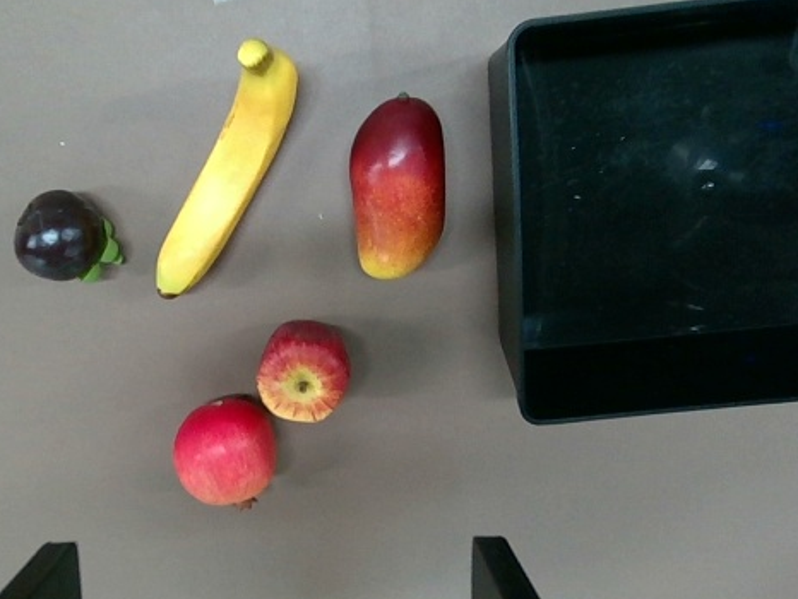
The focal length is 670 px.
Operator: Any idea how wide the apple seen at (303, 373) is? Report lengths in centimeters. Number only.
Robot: 6.3
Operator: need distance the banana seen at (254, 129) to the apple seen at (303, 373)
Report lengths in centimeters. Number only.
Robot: 16.7
